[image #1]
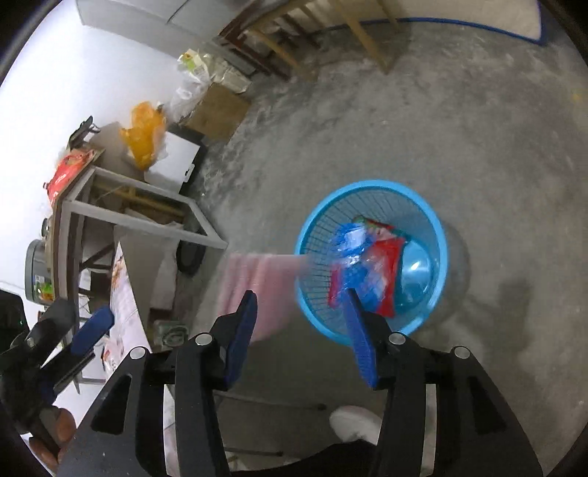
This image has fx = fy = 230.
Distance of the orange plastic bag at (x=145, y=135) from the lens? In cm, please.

About 114.7 centimeters.

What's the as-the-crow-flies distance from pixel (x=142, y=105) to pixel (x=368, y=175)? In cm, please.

About 158.6 centimeters.

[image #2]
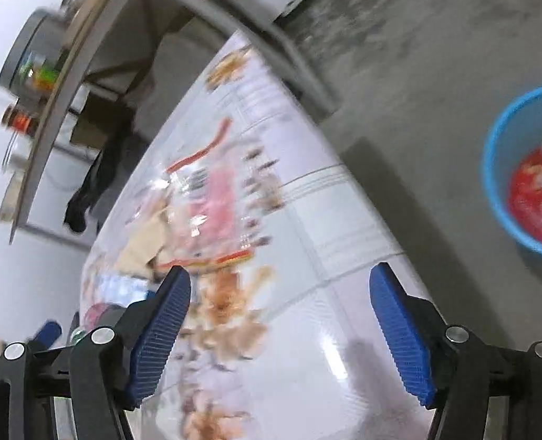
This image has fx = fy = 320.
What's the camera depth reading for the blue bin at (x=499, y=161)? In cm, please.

About 40.8 centimeters.

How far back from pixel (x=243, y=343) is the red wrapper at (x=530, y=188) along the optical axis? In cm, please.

About 14.0 centimeters.

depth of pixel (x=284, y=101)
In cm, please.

About 36.4 centimeters.

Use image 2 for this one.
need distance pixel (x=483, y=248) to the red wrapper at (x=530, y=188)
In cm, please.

About 16.8 centimeters.

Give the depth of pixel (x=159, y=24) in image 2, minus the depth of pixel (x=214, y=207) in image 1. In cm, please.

30.9 centimeters.

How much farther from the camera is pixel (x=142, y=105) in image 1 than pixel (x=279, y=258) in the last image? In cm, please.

81.9 centimeters.

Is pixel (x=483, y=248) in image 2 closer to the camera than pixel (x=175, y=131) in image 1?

Yep.

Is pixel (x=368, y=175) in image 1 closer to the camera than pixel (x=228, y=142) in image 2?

Nope.

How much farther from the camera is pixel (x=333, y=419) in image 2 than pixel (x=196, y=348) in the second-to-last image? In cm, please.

11.2 centimeters.

